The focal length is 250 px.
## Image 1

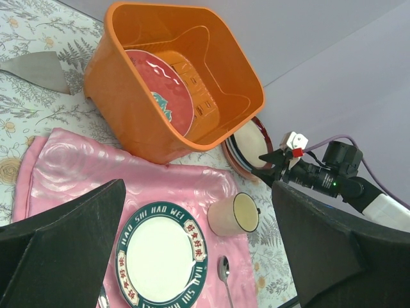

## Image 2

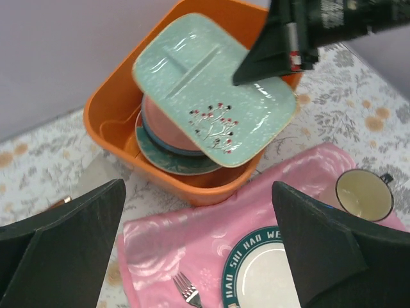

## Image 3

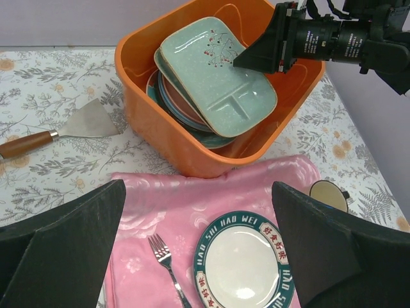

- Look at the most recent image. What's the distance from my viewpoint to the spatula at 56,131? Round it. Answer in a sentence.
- That's 18 inches.
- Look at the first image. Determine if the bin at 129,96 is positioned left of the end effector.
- yep
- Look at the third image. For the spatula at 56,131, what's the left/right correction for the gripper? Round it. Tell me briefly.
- Best guess: 10 inches to the left.
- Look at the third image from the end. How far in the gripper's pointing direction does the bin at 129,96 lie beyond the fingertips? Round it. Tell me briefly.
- Roughly 9 inches.
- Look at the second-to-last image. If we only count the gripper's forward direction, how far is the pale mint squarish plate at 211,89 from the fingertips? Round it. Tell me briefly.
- The pale mint squarish plate at 211,89: 8 inches.
